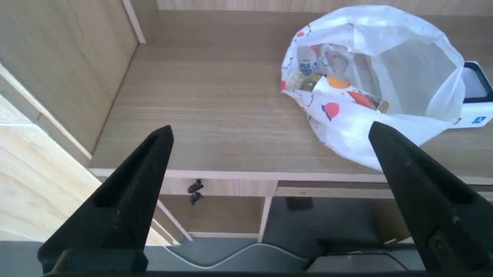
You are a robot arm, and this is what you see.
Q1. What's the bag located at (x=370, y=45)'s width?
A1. 26 centimeters

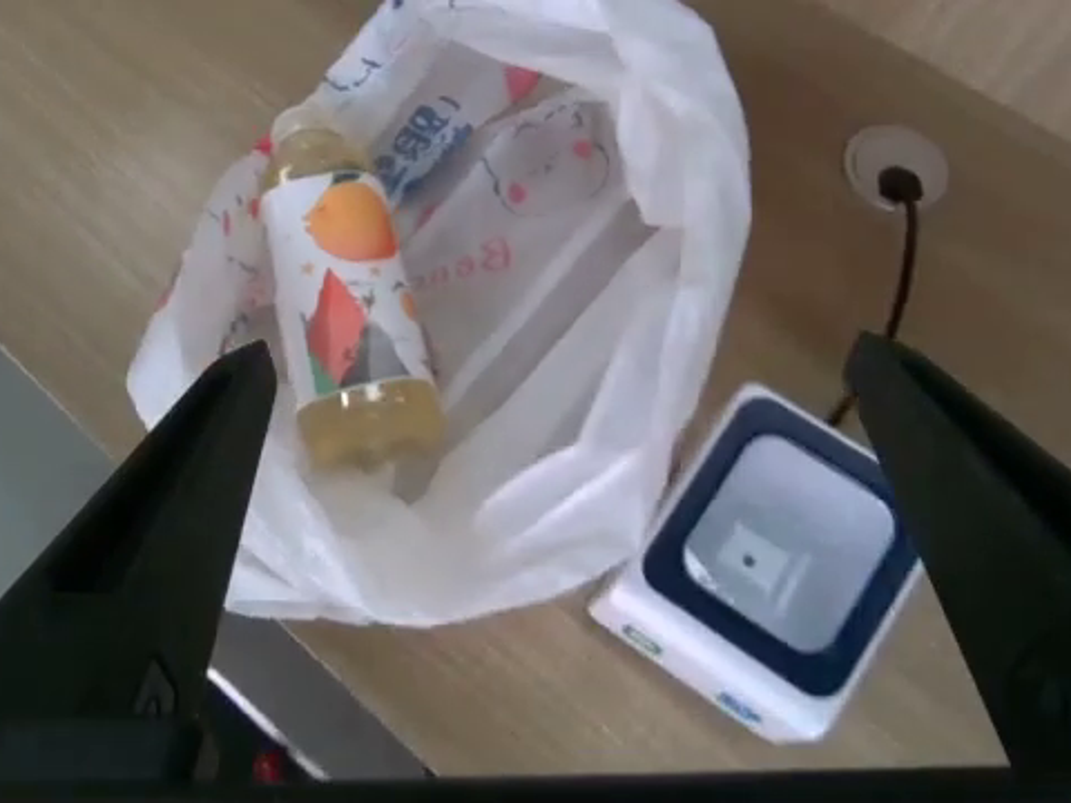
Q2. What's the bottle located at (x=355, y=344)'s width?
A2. 6 centimeters

